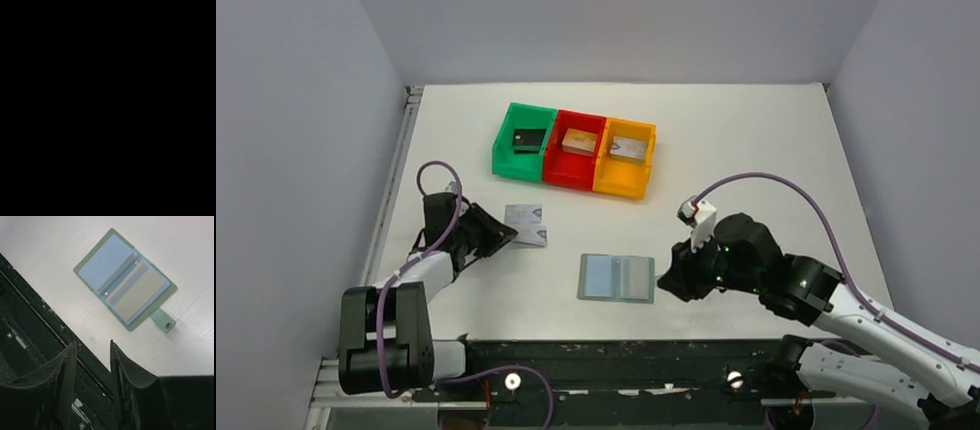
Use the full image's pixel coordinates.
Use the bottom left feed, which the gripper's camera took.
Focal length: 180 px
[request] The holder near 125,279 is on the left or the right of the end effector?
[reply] Right
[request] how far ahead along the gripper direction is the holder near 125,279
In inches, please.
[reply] Around 6.4 in
